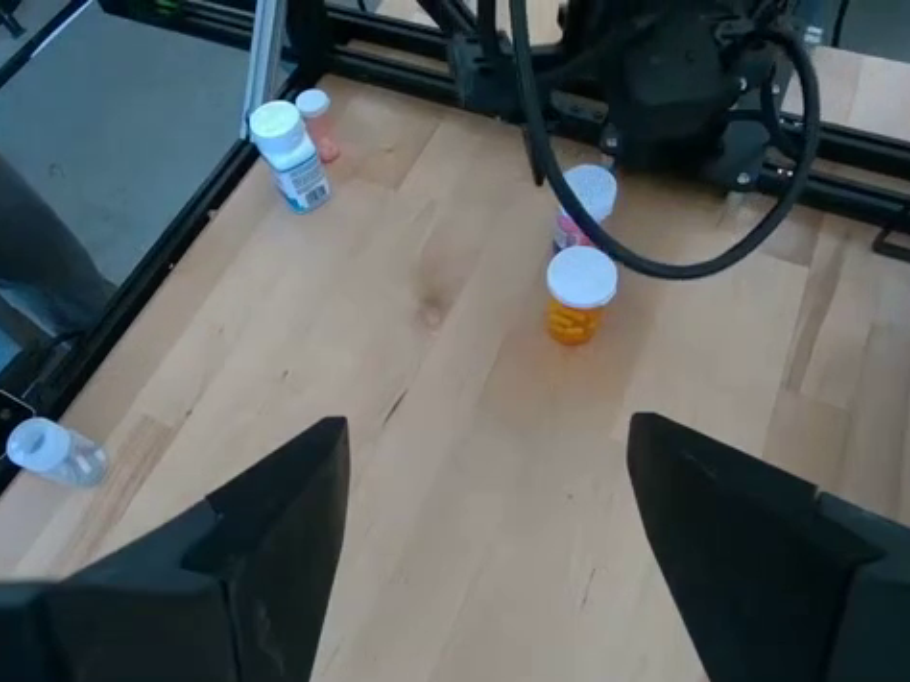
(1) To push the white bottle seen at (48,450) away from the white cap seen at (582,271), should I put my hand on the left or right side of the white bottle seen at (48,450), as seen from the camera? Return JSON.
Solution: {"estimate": "right"}
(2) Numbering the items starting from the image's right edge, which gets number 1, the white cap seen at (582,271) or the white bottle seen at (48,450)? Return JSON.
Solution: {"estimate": "the white cap"}
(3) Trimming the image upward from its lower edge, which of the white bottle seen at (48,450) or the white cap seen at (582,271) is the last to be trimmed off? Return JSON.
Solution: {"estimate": "the white cap"}
